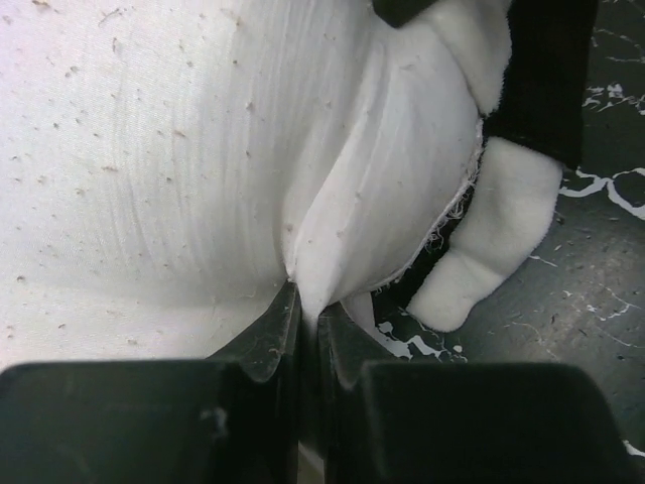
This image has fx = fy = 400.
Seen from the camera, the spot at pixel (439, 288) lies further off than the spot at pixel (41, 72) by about 11.8 centimeters.
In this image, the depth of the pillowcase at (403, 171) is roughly 12.4 centimeters.
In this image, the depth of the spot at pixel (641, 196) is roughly 20.9 centimeters.
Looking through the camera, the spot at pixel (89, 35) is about 9.5 centimeters away.
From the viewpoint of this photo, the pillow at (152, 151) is 10.3 centimeters away.
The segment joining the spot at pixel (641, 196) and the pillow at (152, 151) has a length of 24.3 centimeters.
